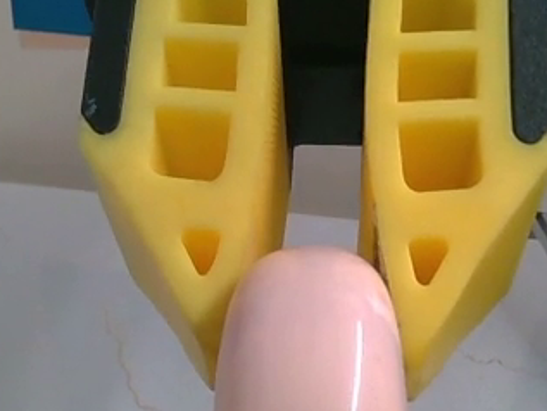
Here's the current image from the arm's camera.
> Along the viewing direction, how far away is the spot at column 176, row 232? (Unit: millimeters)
89 mm.
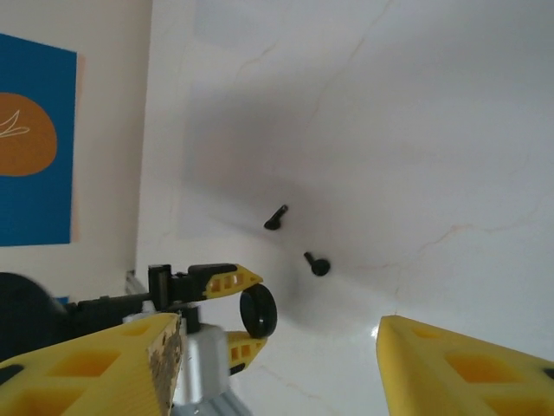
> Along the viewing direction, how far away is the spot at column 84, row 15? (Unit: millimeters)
717 mm.
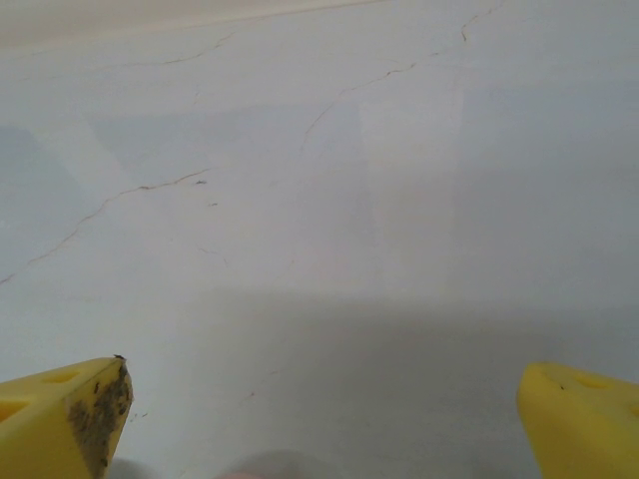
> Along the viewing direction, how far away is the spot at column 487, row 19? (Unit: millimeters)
301 mm.
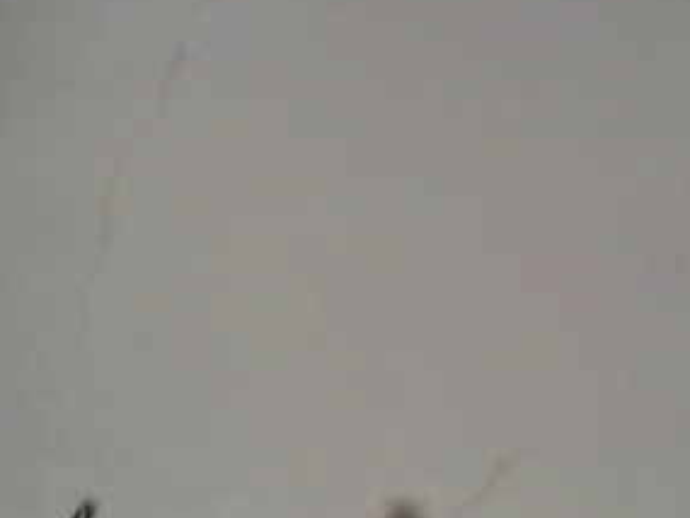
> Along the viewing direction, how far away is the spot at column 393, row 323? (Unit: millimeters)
274 mm.
